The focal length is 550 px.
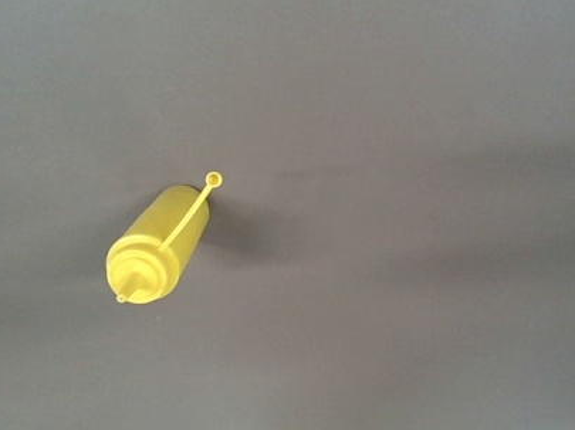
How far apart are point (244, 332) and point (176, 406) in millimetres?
112

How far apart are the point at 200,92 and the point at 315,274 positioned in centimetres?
19.1

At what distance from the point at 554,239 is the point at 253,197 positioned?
286 millimetres

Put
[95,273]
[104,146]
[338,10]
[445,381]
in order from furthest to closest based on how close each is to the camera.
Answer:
[445,381]
[95,273]
[104,146]
[338,10]

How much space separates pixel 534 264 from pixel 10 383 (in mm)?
528

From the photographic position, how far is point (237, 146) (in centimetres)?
48.1

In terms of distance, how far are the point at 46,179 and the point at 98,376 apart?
20.1 centimetres

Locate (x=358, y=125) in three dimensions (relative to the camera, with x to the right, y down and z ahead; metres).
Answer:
(0.061, -0.076, 0.473)

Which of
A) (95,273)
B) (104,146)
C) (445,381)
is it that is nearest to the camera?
(104,146)

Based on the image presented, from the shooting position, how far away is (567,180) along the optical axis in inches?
19.18

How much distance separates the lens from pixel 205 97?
0.469 m

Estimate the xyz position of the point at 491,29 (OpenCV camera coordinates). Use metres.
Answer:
(0.169, -0.153, 0.450)

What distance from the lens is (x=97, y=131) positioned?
0.479m

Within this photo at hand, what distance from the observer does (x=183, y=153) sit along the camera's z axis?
484 mm

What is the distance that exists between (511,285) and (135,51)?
399mm

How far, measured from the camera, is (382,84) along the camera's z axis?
46.3cm

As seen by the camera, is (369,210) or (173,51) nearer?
(173,51)

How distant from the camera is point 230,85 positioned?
1.529 feet

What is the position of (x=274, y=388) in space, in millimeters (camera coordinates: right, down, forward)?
(-13, 177, 555)

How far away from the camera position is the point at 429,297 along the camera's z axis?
0.523 m

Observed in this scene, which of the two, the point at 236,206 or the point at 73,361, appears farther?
the point at 73,361

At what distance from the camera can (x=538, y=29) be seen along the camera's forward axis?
0.450 metres

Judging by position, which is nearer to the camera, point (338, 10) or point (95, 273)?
point (338, 10)
